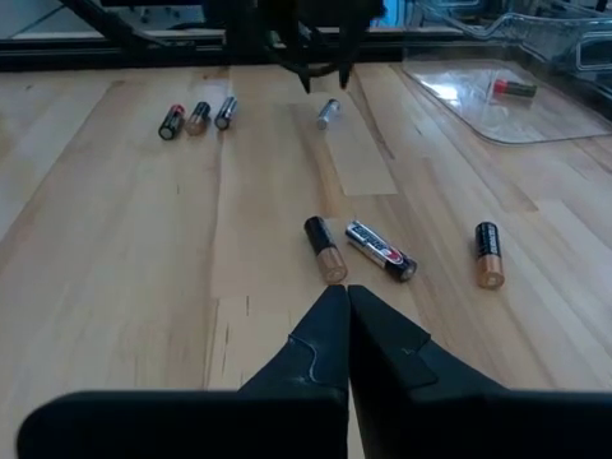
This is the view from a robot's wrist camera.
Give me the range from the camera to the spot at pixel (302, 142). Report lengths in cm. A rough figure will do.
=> 38 centimetres
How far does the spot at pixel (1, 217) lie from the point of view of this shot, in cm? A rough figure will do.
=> 28 centimetres
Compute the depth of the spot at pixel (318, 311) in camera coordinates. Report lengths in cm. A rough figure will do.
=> 9 centimetres
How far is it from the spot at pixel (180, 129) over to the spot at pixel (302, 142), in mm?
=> 117 millimetres
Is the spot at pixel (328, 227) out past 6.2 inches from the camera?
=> yes
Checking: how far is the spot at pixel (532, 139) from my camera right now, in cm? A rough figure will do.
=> 38 centimetres
